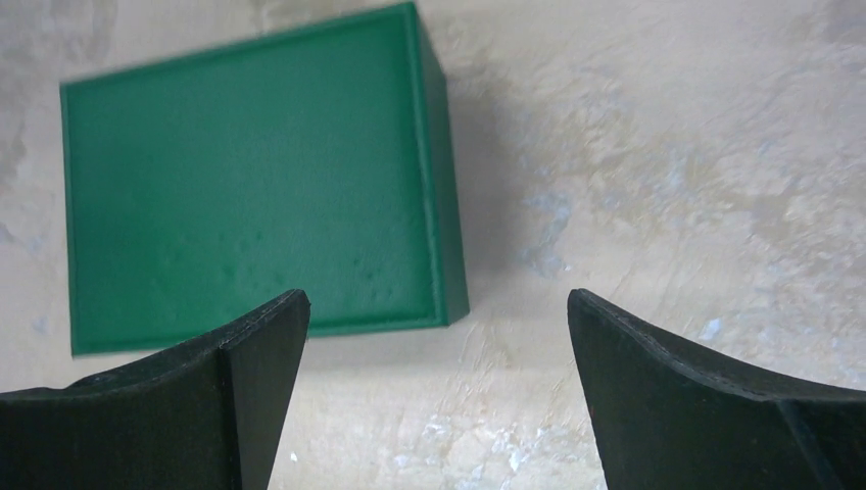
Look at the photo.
lateral correction for the green box at (259, 163) (cm; use signs: + is right)	-9.7
axial distance tip to the green box at (259, 163) (cm)	10.6
